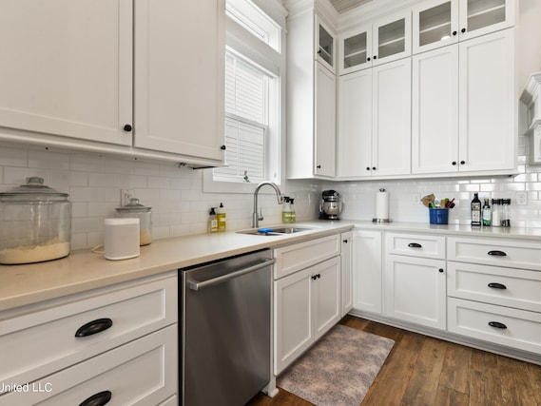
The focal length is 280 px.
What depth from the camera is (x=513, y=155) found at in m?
2.18

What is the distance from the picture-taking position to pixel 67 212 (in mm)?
1245

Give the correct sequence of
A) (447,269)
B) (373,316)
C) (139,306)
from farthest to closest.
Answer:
(373,316) > (447,269) > (139,306)

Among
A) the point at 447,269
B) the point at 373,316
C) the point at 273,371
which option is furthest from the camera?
the point at 373,316

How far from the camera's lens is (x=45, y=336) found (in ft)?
2.57

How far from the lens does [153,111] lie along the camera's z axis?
1361mm

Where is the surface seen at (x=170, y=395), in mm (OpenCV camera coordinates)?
(-386, 745, 1101)

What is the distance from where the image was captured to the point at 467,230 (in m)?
2.16

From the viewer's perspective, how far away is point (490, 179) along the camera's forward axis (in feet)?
8.25

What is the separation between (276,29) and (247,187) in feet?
5.31

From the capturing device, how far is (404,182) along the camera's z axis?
2.95 m

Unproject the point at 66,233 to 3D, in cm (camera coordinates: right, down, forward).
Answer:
(-87, 13, 122)

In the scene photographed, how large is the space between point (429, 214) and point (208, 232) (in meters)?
2.08

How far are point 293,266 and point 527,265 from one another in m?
1.61

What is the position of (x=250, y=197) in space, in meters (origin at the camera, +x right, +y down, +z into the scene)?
(-0.17, -0.05, 2.42)

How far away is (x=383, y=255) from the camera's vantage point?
2497mm

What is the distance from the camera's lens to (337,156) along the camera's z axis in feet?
10.0

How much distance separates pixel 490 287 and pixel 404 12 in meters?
2.49

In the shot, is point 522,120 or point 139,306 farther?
point 522,120

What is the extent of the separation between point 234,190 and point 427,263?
167 centimetres

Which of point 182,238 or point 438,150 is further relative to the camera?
point 438,150

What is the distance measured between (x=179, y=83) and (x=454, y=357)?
8.35 feet
